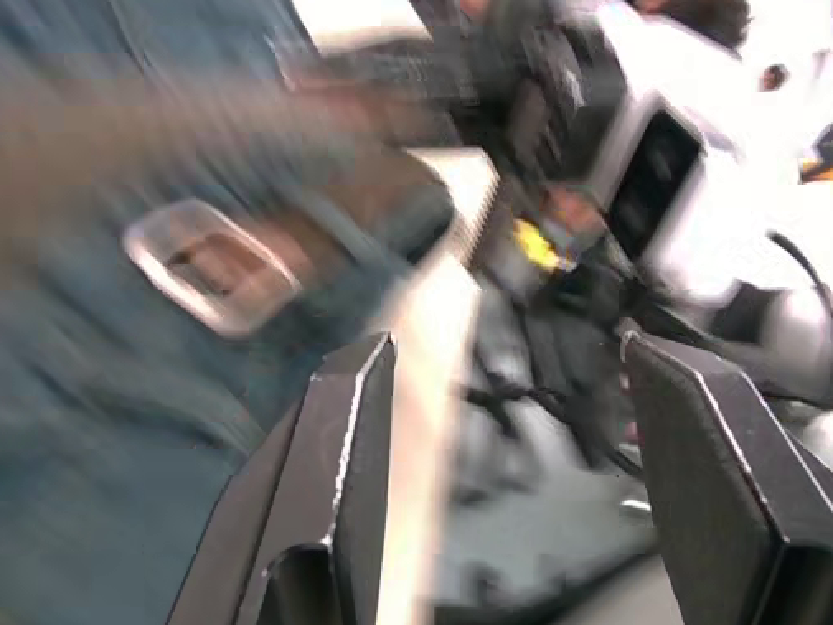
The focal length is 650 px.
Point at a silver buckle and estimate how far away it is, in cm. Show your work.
Position in the image: (160, 243)
Edge pixels: (146, 216), (273, 316)
Size in the image = √((273 - 146)² + (316 - 216)²) = 162 px
Actual size ≈ 5.5 cm
Depth = focal length × actual size / size in the image = 650 × 5.5 / 162 = 22.1 cm
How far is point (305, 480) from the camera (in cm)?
6.6
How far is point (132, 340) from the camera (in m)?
0.197
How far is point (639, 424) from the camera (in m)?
0.099
